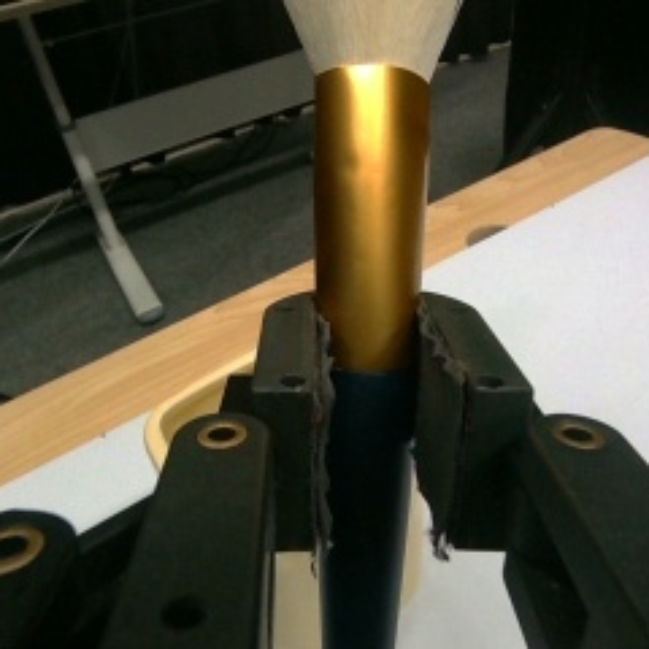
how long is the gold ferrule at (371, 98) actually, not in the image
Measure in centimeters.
~4.4 centimeters

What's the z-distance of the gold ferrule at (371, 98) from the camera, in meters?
~0.082 meters

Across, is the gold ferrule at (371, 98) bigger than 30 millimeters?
No

